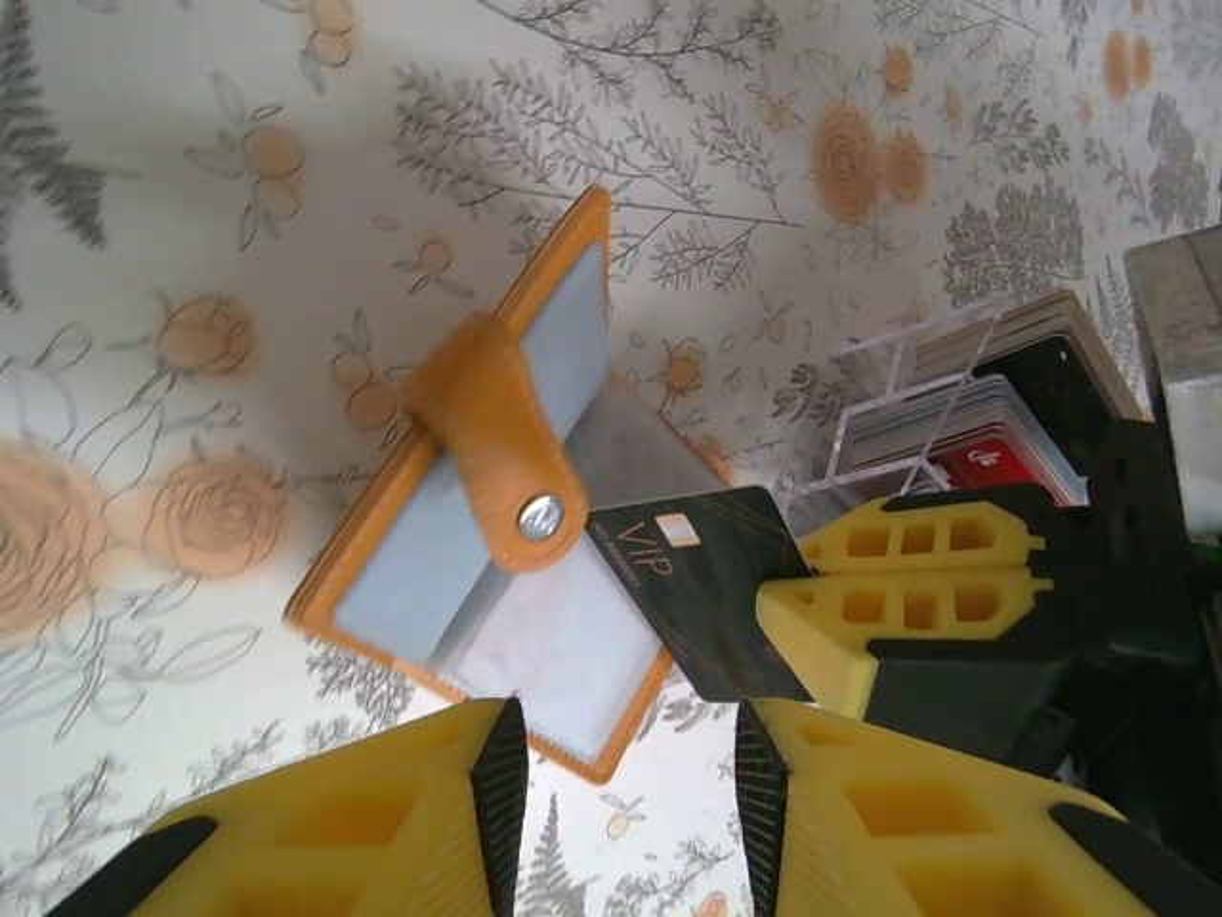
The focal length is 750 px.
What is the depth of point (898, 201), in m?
0.313
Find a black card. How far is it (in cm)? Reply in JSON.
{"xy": [1045, 371], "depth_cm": 24.5}
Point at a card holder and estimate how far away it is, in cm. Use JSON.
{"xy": [430, 583], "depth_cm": 15.9}
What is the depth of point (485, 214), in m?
0.199
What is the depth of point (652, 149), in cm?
23.2
